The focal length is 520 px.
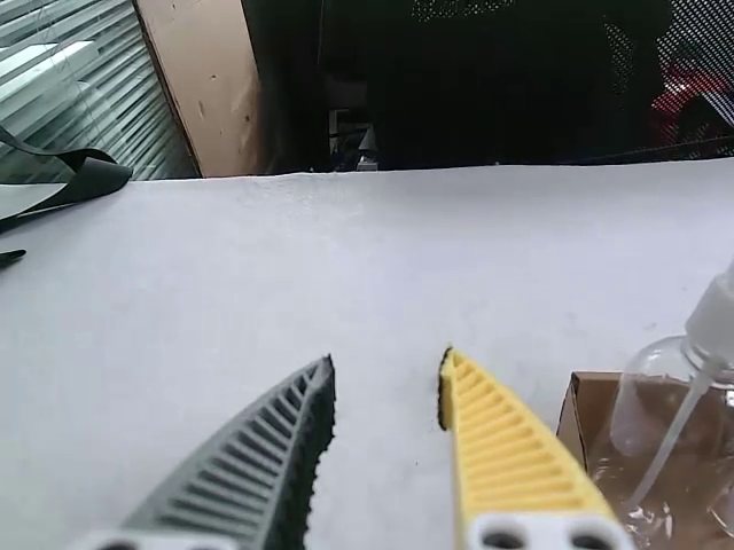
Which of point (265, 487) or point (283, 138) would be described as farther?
point (283, 138)

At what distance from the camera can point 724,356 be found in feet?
0.468

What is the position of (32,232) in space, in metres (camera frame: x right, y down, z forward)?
(-0.275, -0.035, 0.427)

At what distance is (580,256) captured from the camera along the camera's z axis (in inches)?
13.52

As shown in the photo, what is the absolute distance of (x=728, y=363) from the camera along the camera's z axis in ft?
0.469

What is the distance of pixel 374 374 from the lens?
0.285 m

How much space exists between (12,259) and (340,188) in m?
0.261

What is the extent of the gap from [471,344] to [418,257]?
85 mm

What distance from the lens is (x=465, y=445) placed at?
0.291 ft

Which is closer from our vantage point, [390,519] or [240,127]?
[390,519]

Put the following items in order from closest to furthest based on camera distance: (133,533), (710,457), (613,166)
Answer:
(133,533) → (710,457) → (613,166)

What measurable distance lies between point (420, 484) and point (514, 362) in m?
0.087

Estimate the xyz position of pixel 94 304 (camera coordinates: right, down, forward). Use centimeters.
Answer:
(-18.6, 2.0, 35.4)

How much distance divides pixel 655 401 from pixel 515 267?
182 millimetres

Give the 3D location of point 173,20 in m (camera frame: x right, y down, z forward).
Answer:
(-0.337, -0.443, 0.902)

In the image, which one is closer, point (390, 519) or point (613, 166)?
point (390, 519)

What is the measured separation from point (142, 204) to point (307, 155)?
119.2cm

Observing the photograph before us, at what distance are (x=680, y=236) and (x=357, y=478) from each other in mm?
263

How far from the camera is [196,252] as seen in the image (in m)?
0.390

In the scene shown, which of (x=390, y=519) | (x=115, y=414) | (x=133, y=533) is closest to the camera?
(x=133, y=533)

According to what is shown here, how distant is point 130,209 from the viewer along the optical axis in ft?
1.456

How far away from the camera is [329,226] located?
1.311 feet

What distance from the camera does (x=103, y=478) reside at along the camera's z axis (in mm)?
253
